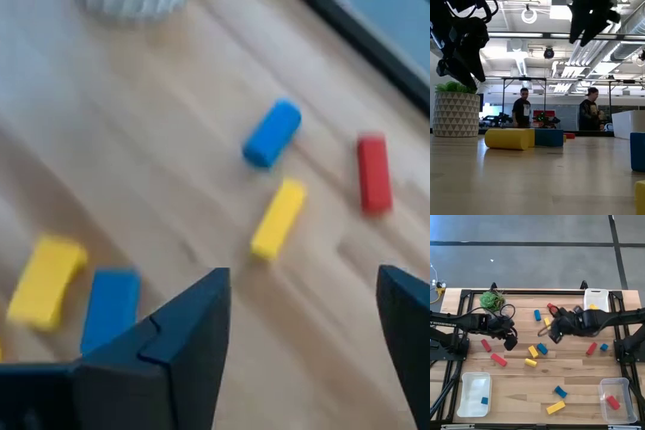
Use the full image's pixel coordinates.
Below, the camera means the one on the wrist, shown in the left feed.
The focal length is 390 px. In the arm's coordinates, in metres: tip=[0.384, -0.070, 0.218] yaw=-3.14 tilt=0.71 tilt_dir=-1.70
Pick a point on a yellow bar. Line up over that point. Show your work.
Yellow bar: at (277, 219)
Going straight down, the gripper lands at: (250, 331)
Gap right in the picture ≈ 0.020 m
Gap up in the picture ≈ 0.093 m
Picture right, in the arm's axes = (cos(yaw), sin(yaw)) = (cos(-3.14), sin(-3.14)) = (-1.000, -0.002)
Picture up, in the arm's axes = (-sin(yaw), cos(yaw)) = (0.002, -1.000)
Move = gap right × picture right + gap up × picture up = 0.020 × (-1.000, -0.002) + 0.093 × (0.002, -1.000) = (-0.020, -0.093) m
New position = tip + move = (0.384, -0.070) + (-0.020, -0.093) = (0.364, -0.163) m
Distance to move = √((-0.020)² + (-0.093)²) = 0.095 m
Lined up before moving (within 0.02 m)? 0.095 ≥ 0.02, so no
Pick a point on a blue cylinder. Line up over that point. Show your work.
Blue cylinder: at (271, 131)
Going straight down, the gripper lands at: (250, 331)
Gap right in the picture ≈ 0.014 m
Gap up in the picture ≈ 0.173 m
Picture right, in the arm's axes = (cos(yaw), sin(yaw)) = (cos(-3.14), sin(-3.14)) = (-1.000, -0.002)
Picture up, in the arm's axes = (-sin(yaw), cos(yaw)) = (0.002, -1.000)
Move = gap right × picture right + gap up × picture up = 0.014 × (-1.000, -0.002) + 0.173 × (0.002, -1.000) = (-0.014, -0.173) m
New position = tip + move = (0.384, -0.070) + (-0.014, -0.173) = (0.370, -0.243) m
Distance to move = √((-0.014)² + (-0.173)²) = 0.174 m
Lined up before moving (within 0.02 m)? 0.174 ≥ 0.02, so no
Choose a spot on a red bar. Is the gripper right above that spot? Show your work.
Red bar: at (373, 173)
Going straight down, the gripper lands at: (250, 331)
Gap right in the picture ≈ 0.113 m
Gap up in the picture ≈ 0.145 m
Picture right, in the arm's axes = (cos(yaw), sin(yaw)) = (cos(-3.14), sin(-3.14)) = (-1.000, -0.002)
Picture up, in the arm's axes = (-sin(yaw), cos(yaw)) = (0.002, -1.000)
Move = gap right × picture right + gap up × picture up = 0.113 × (-1.000, -0.002) + 0.145 × (0.002, -1.000) = (-0.113, -0.145) m
New position = tip + move = (0.384, -0.070) + (-0.113, -0.145) = (0.271, -0.215) m
Distance to move = √((-0.113)² + (-0.145)²) = 0.184 m
Lined up (within 0.02 m)? 0.184 ≥ 0.02, so no
